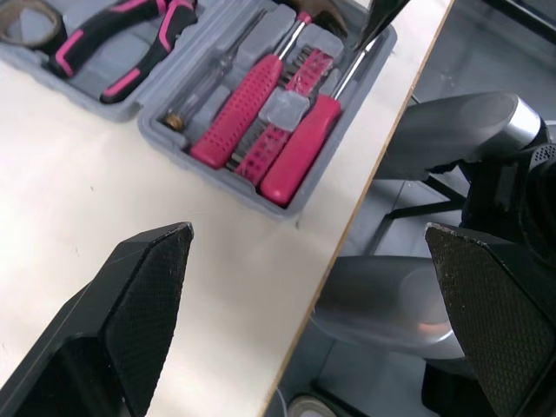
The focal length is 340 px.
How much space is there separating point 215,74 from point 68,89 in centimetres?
9.5

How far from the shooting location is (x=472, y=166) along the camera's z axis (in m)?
0.408

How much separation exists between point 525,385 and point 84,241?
211mm

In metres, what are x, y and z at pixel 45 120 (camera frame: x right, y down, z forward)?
(-0.149, -0.056, 0.215)

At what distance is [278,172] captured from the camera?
0.225m

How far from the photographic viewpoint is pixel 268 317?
211 mm

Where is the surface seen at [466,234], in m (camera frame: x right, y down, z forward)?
(0.047, 0.006, 0.087)

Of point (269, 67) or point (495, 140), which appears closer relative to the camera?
point (269, 67)

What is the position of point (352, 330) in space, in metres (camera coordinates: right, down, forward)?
(0.073, 0.124, 0.348)

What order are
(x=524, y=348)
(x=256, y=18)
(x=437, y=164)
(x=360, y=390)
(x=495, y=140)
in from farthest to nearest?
1. (x=360, y=390)
2. (x=437, y=164)
3. (x=495, y=140)
4. (x=256, y=18)
5. (x=524, y=348)

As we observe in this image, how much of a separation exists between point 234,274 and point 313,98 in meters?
0.140

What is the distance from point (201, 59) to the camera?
0.239m

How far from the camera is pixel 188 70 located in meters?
0.233

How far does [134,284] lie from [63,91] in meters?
0.205

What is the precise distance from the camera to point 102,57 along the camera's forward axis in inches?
9.05

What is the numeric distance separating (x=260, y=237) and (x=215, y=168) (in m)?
0.053

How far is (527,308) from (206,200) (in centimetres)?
18.8

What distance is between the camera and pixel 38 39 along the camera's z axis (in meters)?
0.223

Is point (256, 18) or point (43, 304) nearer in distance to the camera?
point (43, 304)

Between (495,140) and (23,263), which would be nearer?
(23,263)

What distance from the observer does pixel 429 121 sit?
1.437 feet

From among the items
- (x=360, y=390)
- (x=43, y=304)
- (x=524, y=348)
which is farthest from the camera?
(x=360, y=390)

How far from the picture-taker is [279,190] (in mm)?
220
